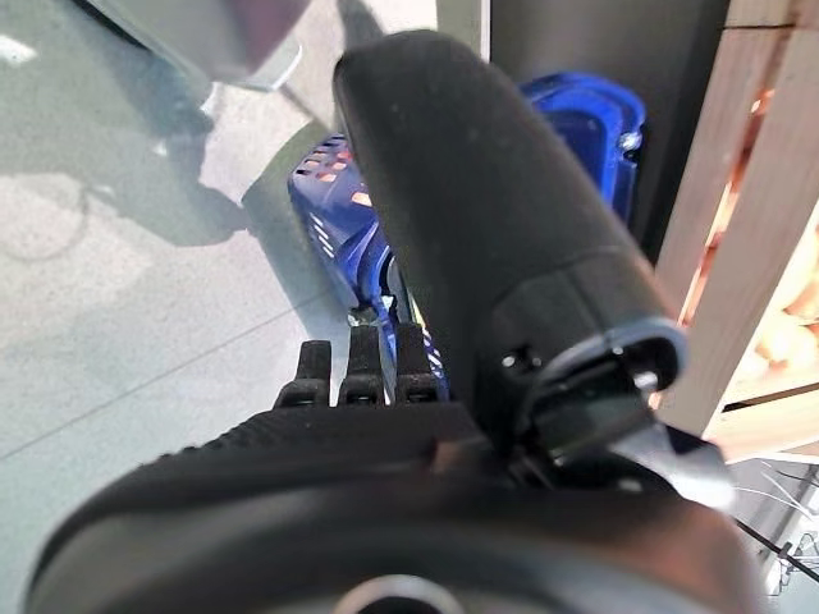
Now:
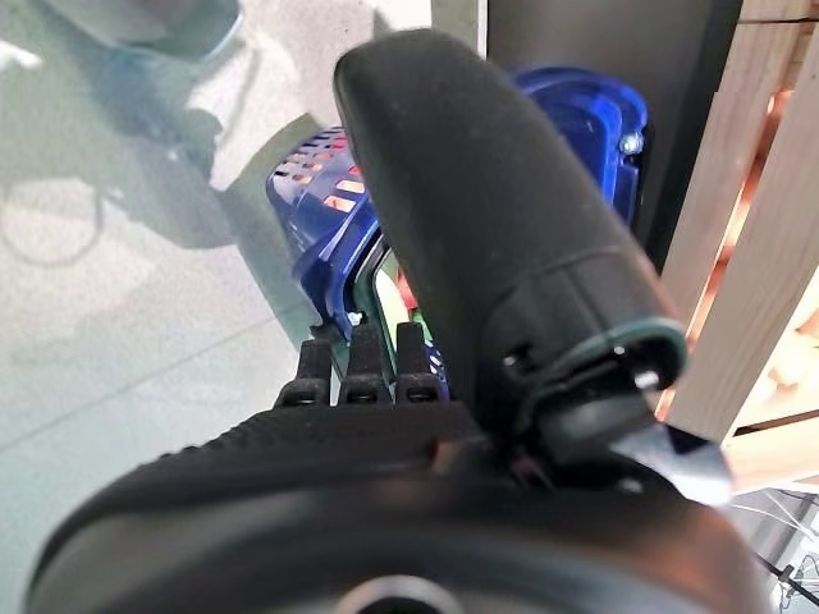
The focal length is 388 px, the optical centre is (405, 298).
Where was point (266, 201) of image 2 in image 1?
[287, 198]
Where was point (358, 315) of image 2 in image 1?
[390, 300]
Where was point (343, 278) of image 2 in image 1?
[379, 265]
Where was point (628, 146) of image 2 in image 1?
[627, 143]
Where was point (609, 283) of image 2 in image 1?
on the gripper
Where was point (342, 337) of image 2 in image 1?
[374, 317]
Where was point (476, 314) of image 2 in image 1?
on the gripper
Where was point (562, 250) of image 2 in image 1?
on the gripper
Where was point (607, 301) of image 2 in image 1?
on the gripper
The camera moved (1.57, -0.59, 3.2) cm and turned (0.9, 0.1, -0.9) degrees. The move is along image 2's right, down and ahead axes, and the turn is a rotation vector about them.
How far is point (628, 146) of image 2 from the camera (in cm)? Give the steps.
Match in image 1: (627, 143)
Lens distortion: small
Corrected for the turn = (627, 143) rotated by (-0.9, -0.1, 0.9) degrees = (627, 154)
Disparity in y = 154 - 146 = 8 px, too small to triangulate
Depth: about 32.8 cm
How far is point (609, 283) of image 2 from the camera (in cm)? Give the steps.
Match in image 1: it moves with the camera, so can't triangulate
Depth: about 5.6 cm
